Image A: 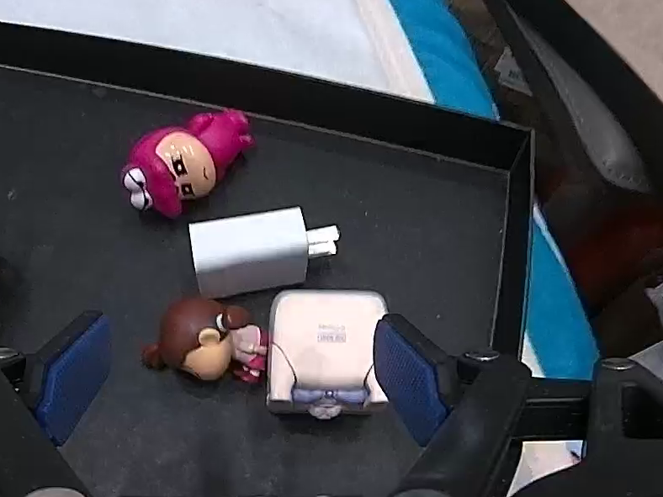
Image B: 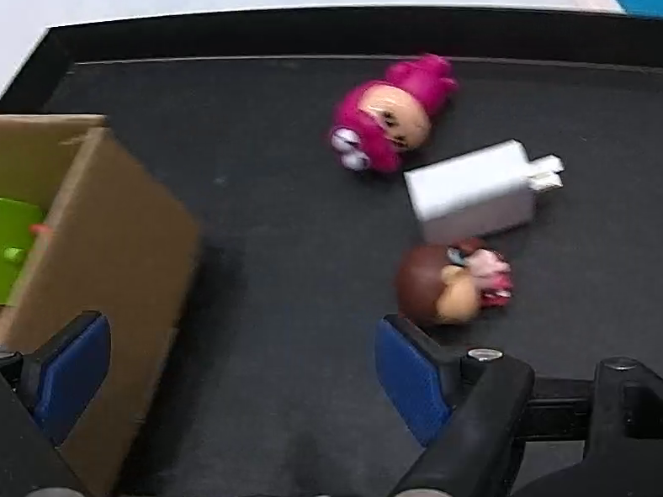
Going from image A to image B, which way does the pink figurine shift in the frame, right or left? right
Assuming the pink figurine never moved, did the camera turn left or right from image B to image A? right
